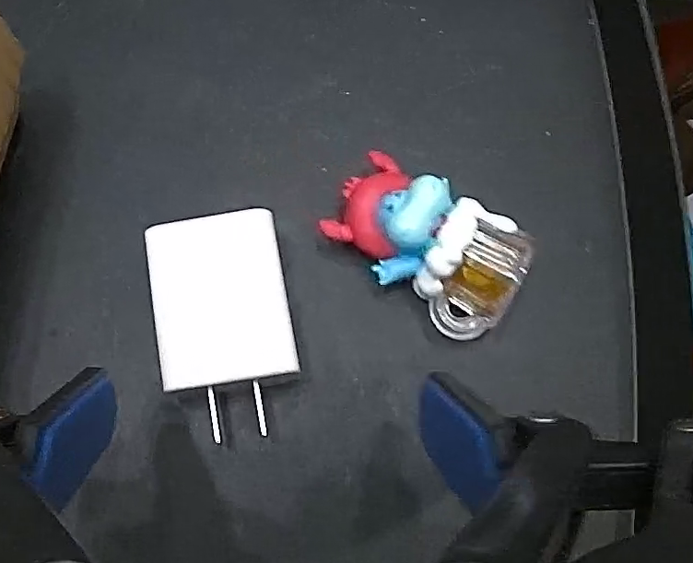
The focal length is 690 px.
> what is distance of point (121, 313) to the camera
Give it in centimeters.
19.9 centimeters
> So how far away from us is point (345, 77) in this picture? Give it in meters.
0.227 meters
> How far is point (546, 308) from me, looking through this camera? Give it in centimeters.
20.9 centimeters
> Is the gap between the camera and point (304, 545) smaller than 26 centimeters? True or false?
True
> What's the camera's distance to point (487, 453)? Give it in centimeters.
10.3 centimeters
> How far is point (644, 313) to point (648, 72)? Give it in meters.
0.078 meters
